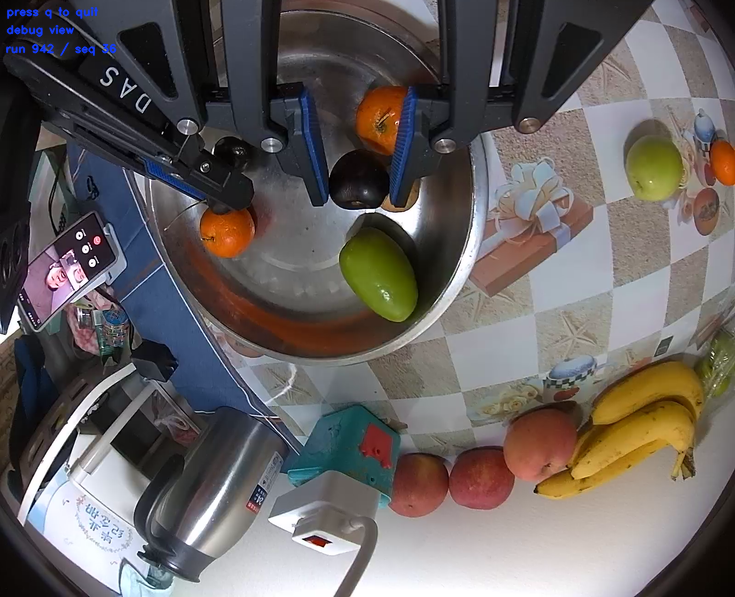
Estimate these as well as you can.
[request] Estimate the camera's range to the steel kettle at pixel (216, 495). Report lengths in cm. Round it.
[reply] about 23 centimeters
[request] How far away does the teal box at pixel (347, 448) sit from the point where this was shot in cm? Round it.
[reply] about 21 centimeters
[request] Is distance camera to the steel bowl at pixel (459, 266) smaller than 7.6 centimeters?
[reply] no
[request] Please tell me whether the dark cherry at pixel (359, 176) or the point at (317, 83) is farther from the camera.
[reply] the point at (317, 83)
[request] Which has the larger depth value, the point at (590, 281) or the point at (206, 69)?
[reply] the point at (590, 281)
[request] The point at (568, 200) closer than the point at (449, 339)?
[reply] yes
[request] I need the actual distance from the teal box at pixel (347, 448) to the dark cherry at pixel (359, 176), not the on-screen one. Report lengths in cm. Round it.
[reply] about 21 centimeters
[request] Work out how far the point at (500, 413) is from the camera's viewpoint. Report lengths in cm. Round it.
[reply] about 22 centimeters
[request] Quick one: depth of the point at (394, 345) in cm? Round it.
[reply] about 17 centimeters
